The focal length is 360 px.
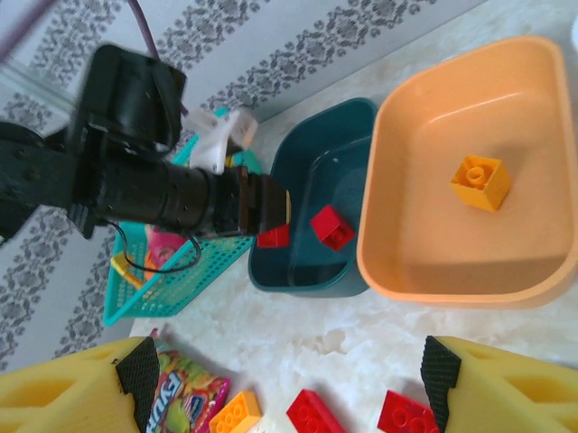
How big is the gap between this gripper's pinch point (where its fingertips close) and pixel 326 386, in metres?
0.305

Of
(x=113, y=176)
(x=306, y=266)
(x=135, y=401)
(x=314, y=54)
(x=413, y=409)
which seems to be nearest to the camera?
(x=135, y=401)

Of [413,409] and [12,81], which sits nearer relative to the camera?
[413,409]

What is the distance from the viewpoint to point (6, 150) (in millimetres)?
207

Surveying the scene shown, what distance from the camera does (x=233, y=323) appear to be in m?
0.510

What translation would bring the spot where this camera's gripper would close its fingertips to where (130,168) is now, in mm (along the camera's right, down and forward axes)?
(-117, -74, 167)

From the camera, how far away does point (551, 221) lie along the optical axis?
0.283 metres

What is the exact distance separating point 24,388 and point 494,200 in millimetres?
331

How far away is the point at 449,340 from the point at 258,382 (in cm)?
39.0

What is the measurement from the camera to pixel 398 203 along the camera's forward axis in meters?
0.378

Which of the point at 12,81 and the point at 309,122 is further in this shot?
the point at 12,81

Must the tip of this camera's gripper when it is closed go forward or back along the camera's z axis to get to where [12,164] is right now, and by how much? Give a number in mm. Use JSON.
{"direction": "forward", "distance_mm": 116}

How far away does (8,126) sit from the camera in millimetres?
212

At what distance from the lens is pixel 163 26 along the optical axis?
22.41 inches

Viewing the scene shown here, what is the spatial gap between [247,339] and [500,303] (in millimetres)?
332

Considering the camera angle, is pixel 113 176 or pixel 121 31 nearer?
pixel 113 176

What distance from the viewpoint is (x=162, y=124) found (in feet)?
0.868

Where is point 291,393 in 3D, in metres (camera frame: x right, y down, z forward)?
(0.002, 0.191, 0.390)

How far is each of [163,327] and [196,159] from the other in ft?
1.358

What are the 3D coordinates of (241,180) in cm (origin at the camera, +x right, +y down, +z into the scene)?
(-4.2, -3.5, 31.4)

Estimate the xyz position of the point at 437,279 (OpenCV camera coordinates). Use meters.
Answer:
(0.138, 0.055, 0.329)

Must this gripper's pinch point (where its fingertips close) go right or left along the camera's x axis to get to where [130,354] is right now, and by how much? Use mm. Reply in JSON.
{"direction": "left", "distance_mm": 36}

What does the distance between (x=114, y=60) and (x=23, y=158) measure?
0.089m

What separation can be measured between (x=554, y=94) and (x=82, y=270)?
817mm

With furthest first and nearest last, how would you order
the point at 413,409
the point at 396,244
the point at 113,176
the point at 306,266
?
the point at 306,266, the point at 396,244, the point at 413,409, the point at 113,176

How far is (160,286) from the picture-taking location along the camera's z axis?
1.774 ft

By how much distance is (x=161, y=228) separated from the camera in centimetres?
30.4
